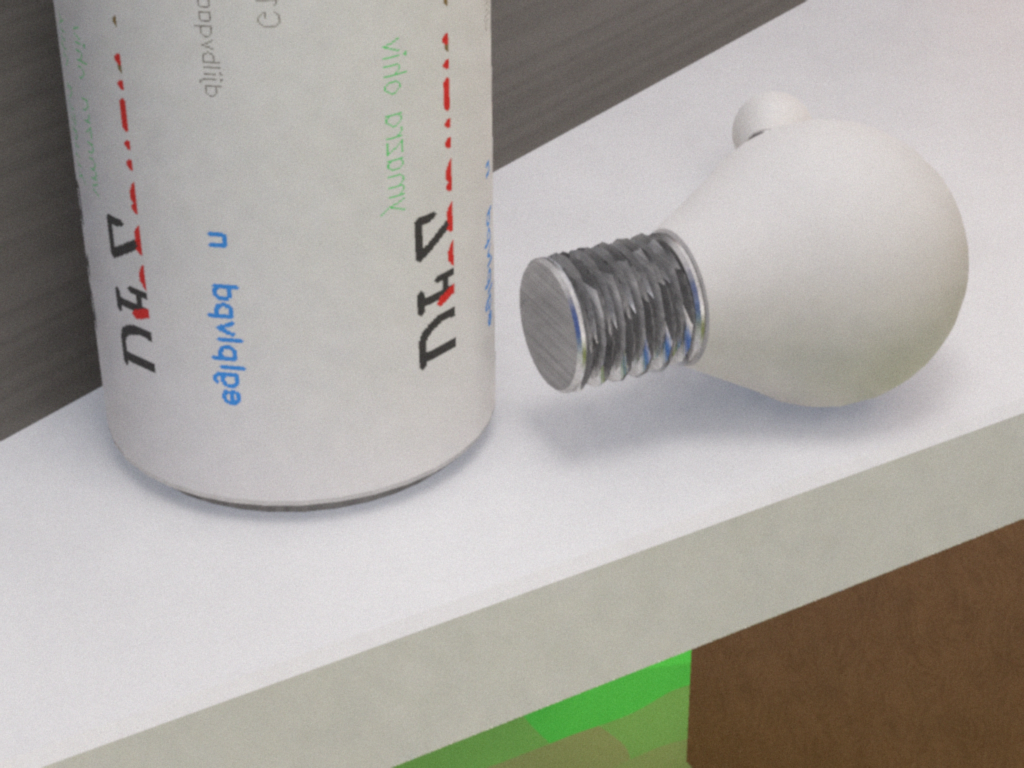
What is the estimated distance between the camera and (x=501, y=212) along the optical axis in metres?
0.458

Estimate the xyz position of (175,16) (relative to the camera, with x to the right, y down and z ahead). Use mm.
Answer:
(-52, -57, 298)

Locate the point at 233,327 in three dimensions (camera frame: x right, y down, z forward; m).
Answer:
(-0.047, -0.009, 0.324)

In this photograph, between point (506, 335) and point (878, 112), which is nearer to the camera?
point (506, 335)

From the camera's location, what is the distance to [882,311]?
0.346 metres

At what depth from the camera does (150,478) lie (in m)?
0.356

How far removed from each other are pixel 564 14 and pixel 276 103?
0.638 ft

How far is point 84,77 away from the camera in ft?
1.038

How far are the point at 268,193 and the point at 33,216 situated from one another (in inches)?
2.70

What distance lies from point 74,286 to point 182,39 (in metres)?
0.087

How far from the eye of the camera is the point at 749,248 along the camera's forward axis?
1.133ft

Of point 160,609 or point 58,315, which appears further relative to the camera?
point 58,315

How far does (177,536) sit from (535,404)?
0.255 feet

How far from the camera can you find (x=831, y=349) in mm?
348

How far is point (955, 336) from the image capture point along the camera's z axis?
1.319ft

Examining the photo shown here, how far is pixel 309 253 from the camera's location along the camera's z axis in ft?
1.041

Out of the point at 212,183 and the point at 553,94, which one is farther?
the point at 553,94
